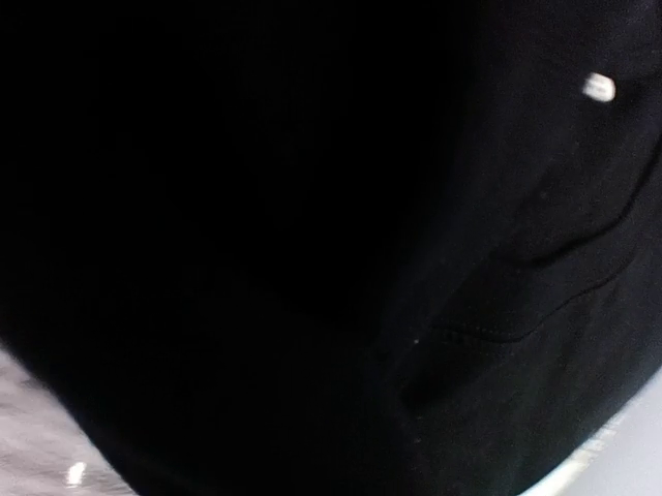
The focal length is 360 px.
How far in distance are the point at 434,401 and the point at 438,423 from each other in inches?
0.66

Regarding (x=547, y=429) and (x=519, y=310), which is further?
(x=547, y=429)

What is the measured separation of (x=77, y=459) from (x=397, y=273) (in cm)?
11.7

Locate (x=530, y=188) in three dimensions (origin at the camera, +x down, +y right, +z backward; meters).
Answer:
(-0.019, 0.070, -0.105)

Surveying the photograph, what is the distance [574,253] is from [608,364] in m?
0.12

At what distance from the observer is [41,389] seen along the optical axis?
0.07 meters

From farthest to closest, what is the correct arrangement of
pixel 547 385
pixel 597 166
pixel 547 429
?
pixel 547 429, pixel 547 385, pixel 597 166

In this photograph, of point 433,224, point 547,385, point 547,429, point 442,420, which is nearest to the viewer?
point 433,224

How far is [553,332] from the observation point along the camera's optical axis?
5.70 inches

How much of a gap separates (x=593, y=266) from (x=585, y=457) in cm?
29.5

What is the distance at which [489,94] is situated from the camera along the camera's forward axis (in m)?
0.08

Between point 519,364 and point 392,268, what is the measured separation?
0.338ft

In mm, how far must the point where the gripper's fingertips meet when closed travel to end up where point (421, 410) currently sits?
57

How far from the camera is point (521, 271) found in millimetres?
119

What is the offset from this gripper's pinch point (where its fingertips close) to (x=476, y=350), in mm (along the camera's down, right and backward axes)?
(-11, 59, -33)

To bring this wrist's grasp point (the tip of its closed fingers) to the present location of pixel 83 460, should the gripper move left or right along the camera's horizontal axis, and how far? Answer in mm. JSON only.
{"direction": "left", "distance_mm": 78}

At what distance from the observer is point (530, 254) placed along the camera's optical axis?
0.388 ft

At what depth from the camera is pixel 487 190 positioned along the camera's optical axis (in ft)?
0.32

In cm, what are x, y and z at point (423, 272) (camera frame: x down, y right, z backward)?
(0.7, 2.8, -9.5)

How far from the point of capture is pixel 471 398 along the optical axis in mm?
139

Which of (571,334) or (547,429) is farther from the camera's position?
(547,429)

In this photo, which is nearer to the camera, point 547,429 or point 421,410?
point 421,410

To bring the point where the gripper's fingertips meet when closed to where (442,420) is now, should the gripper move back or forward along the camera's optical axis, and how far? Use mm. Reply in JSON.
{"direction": "forward", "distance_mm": 45}

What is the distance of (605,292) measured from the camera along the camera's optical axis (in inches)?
5.86

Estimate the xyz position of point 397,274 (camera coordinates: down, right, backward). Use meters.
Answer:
(0.008, 0.020, -0.091)

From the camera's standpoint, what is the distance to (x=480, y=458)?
0.541 ft
